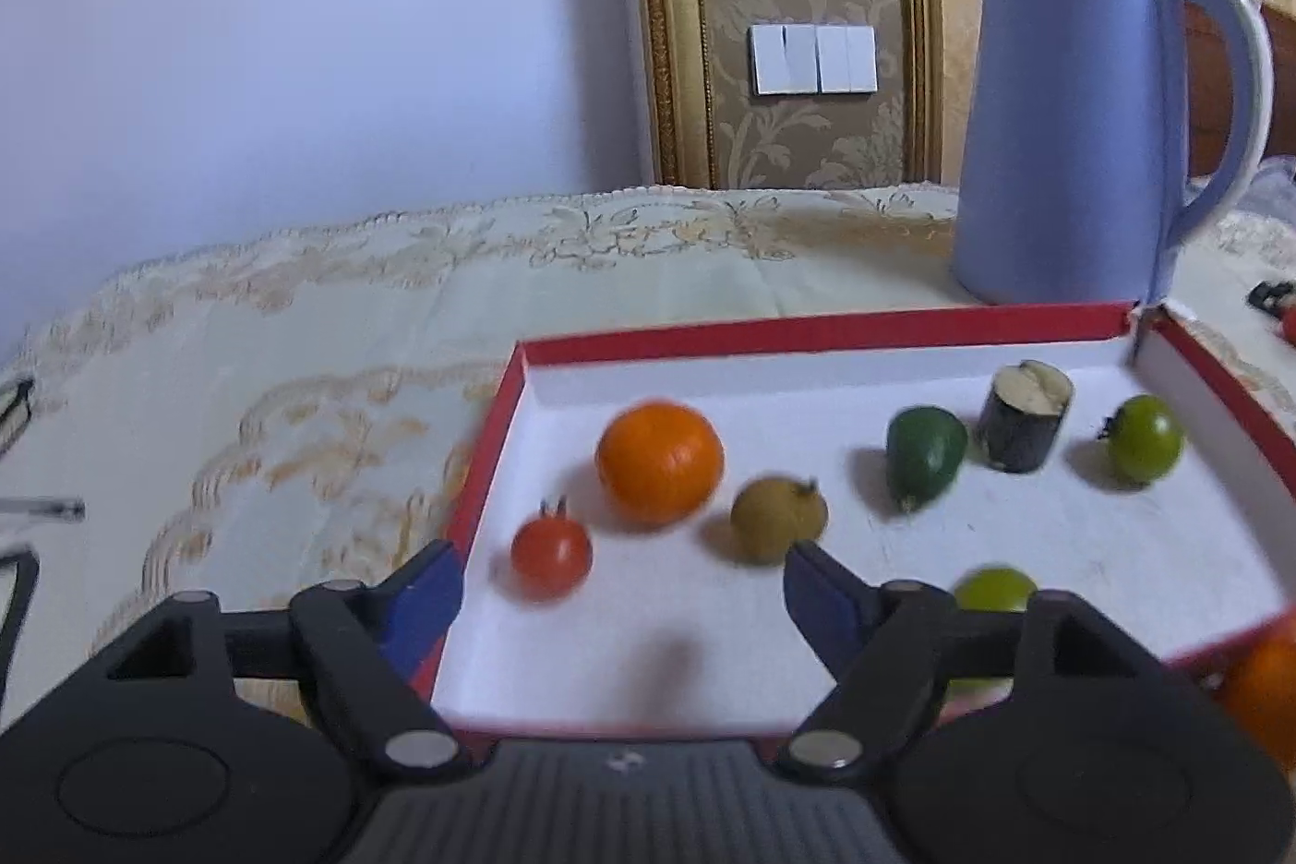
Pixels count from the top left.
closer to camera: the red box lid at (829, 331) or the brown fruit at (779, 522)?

the brown fruit

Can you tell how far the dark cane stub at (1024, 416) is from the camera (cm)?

approx. 22.5 centimeters

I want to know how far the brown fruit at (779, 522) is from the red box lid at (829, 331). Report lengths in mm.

approx. 116 millimeters

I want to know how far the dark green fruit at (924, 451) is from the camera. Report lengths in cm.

approx. 22.2 centimeters

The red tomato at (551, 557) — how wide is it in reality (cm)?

approx. 2.9 centimeters

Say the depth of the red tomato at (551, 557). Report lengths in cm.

approx. 20.5 centimeters

